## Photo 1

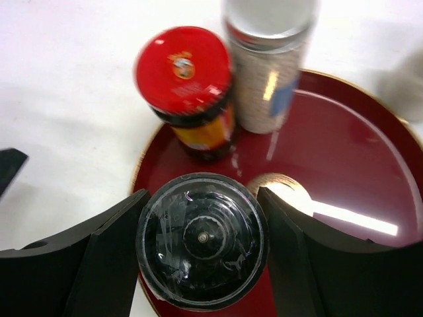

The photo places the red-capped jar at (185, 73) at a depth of 7 inches.
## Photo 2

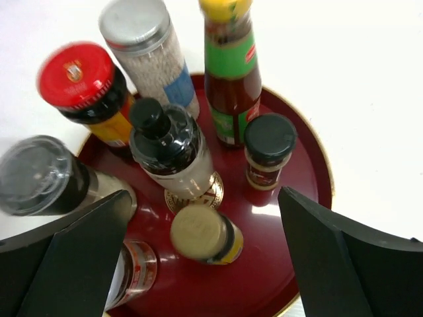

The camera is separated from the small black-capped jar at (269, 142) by 8 inches.
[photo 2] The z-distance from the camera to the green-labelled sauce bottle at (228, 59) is 7 inches.
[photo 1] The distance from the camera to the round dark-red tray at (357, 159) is 11 inches.
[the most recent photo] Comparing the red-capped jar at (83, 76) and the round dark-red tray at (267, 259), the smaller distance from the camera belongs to the red-capped jar.
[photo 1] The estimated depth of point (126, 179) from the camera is 12 inches.
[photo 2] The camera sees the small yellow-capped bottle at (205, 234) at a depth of 6 inches.
